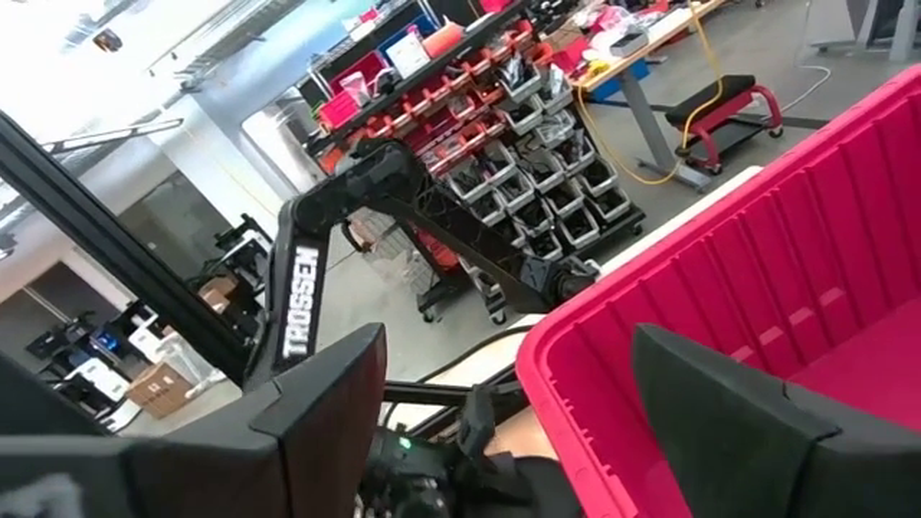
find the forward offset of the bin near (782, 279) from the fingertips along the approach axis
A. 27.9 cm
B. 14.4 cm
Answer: A
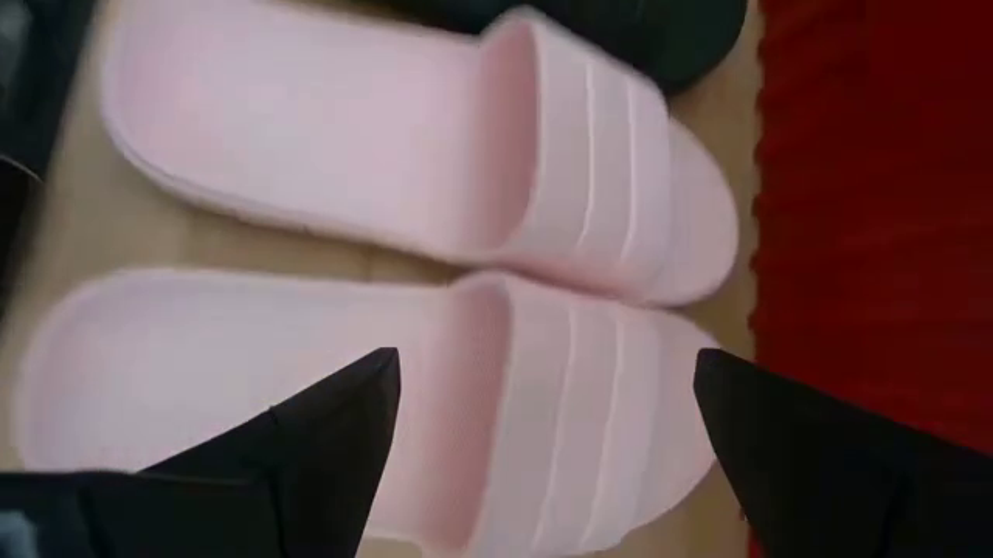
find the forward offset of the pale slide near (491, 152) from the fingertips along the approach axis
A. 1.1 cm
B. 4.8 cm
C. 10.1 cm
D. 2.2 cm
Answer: C
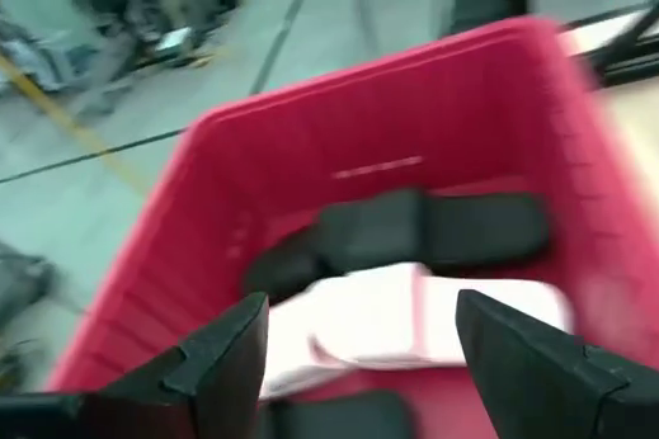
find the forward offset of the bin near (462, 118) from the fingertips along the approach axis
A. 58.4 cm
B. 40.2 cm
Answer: B
